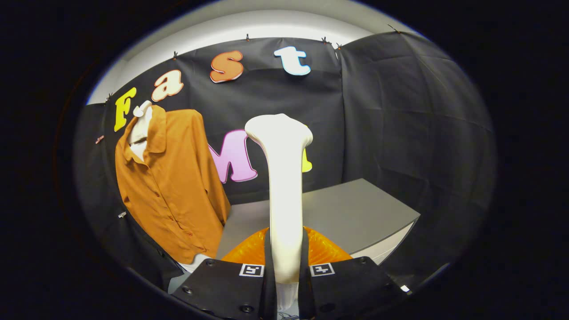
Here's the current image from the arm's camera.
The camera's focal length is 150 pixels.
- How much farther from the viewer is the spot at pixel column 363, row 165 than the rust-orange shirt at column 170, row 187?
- ~522 mm
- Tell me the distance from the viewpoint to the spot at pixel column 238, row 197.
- ~828 mm
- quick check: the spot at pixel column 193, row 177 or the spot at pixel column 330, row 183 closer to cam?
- the spot at pixel column 193, row 177
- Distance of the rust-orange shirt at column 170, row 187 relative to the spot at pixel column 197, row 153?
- ~140 mm
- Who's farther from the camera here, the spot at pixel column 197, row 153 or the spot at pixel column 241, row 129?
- the spot at pixel column 241, row 129
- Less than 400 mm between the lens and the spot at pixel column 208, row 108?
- no
